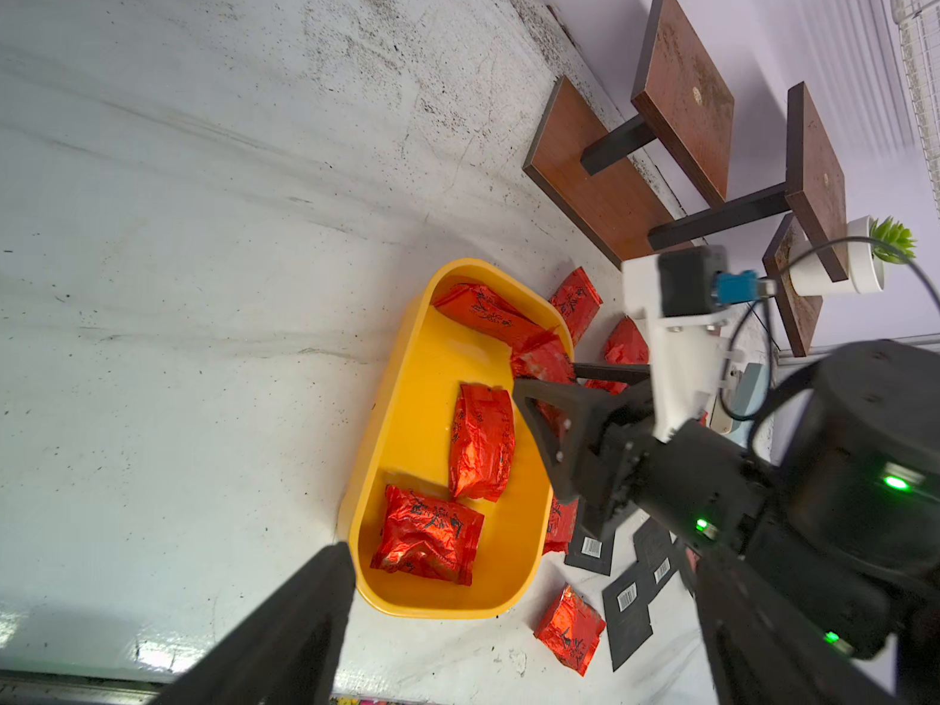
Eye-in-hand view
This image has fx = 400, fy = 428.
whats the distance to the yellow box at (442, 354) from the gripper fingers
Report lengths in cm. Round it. About 29 centimetres
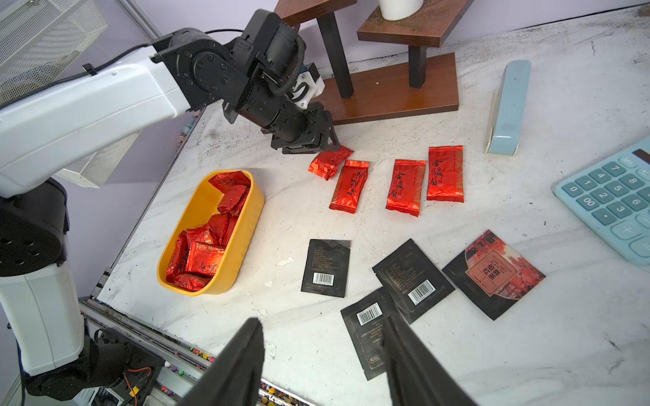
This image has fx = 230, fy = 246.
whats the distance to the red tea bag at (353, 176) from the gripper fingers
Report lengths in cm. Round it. About 37 centimetres
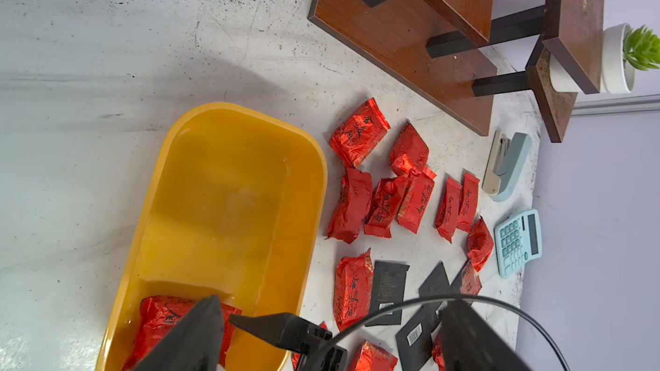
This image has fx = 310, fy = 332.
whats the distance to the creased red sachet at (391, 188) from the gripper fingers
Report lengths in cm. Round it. About 38 centimetres
